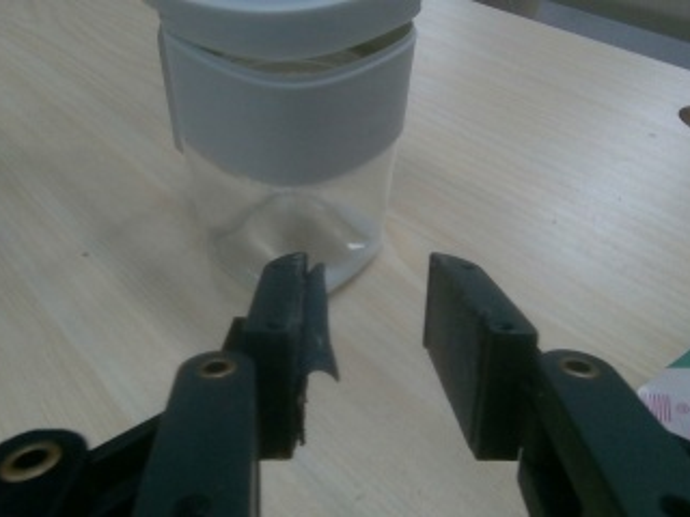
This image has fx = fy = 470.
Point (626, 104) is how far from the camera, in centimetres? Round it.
36 centimetres.
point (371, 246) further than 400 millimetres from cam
No.
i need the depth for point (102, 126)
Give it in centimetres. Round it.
29 centimetres.
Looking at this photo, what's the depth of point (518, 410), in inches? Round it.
3 inches.
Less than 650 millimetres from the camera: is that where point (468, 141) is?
Yes.
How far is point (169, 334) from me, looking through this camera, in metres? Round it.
0.19 metres.
